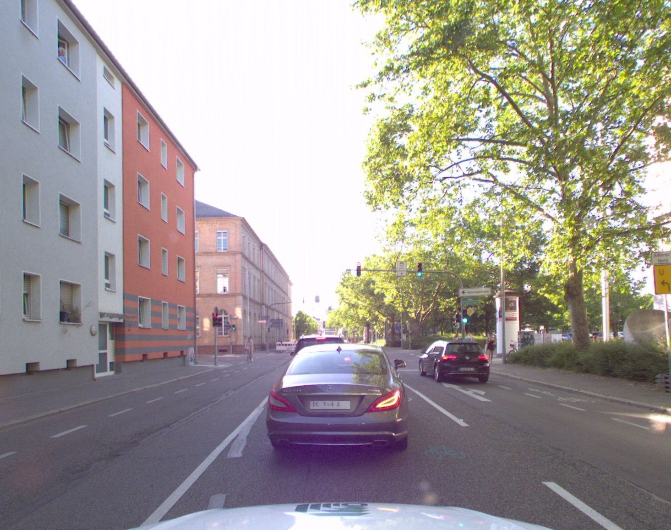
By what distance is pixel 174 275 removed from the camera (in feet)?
79.6

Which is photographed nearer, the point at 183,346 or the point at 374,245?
the point at 183,346

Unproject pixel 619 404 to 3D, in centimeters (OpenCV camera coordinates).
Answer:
(641, 313, 983)

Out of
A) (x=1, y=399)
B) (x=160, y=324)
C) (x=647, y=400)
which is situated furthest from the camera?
(x=160, y=324)

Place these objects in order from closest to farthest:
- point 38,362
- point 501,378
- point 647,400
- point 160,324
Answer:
point 647,400 → point 38,362 → point 501,378 → point 160,324

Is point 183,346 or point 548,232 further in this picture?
point 183,346

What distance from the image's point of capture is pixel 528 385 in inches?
537

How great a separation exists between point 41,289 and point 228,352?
104 feet

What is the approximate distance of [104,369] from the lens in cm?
1691

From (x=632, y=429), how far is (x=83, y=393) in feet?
44.0

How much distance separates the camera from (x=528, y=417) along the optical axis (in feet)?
26.6

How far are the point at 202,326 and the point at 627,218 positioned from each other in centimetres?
3638

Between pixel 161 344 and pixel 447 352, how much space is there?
14.4m

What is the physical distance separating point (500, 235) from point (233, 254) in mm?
29638

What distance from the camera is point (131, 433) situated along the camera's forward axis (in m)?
7.15

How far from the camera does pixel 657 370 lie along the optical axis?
1175 centimetres

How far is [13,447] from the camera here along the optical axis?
6.33 m

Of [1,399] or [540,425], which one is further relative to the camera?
[1,399]

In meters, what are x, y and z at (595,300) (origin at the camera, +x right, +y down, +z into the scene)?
(30.33, 4.29, 52.80)

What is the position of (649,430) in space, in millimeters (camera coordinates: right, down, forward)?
(5051, 2645, 6959)

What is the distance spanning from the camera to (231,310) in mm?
44242

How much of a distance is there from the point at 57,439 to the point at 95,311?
989cm

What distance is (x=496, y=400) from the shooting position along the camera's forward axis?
10.4m
